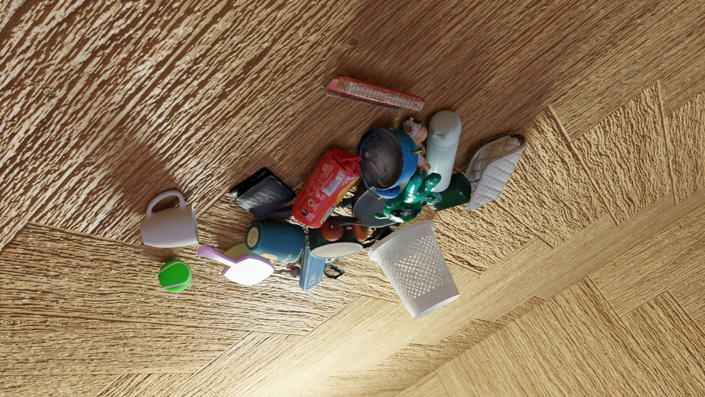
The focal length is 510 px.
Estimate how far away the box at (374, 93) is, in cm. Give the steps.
Edge pixels: (325, 83), (423, 106)
Actual size: about 17.1 cm
Size in pixels = sqrt((423 - 325)^2 + (106 - 83)^2) = 101 px
Distance = focal length * actual size / size in pixels = 510 * 17.1 / 101 = 86.3 cm
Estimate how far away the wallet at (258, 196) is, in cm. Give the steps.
Edge pixels: (242, 208), (282, 181)
Actual size: about 9.2 cm
Size in pixels = sqrt((282 - 242)^2 + (208 - 181)^2) = 48 px
Distance = focal length * actual size / size in pixels = 510 * 9.2 / 48 = 97.8 cm
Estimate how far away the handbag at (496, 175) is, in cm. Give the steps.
Edge pixels: (509, 133), (468, 210)
Actual size: about 21.1 cm
Size in pixels = sqrt((509 - 468)^2 + (210 - 133)^2) = 87 px
Distance = focal length * actual size / size in pixels = 510 * 21.1 / 87 = 123.7 cm
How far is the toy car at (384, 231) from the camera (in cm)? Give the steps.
Edge pixels: (371, 240), (399, 223)
Actual size: about 8.2 cm
Size in pixels = sqrt((399 - 371)^2 + (240 - 223)^2) = 33 px
Distance = focal length * actual size / size in pixels = 510 * 8.2 / 33 = 126.7 cm
